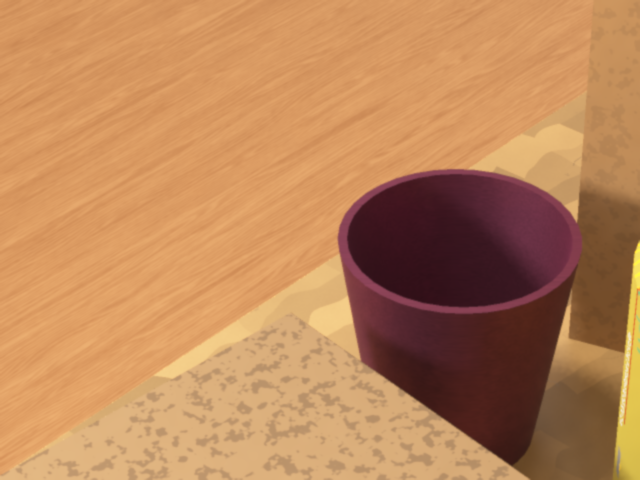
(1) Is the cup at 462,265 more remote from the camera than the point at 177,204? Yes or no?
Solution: no
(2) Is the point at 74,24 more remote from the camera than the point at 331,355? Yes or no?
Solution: yes
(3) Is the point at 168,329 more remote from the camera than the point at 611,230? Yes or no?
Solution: yes
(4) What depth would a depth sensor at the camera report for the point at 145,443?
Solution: 0.548 metres
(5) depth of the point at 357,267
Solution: 0.599 metres
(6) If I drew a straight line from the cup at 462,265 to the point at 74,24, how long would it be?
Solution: 1.707 metres
